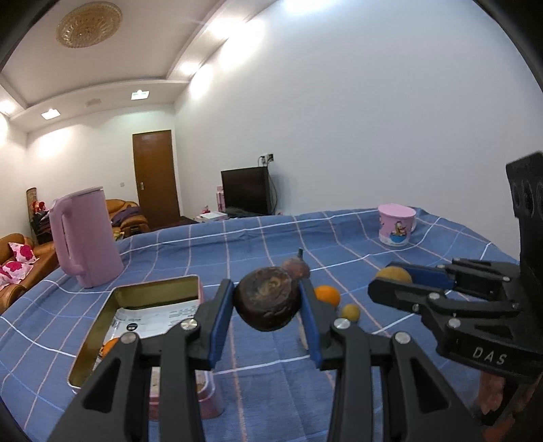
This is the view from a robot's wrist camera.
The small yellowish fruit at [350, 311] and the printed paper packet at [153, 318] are 27.4 centimeters apart.
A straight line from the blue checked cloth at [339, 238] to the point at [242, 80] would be 212.6 centimeters long.
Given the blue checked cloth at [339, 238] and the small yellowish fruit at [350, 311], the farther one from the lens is the blue checked cloth.
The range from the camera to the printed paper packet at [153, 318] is 25.6 centimeters.
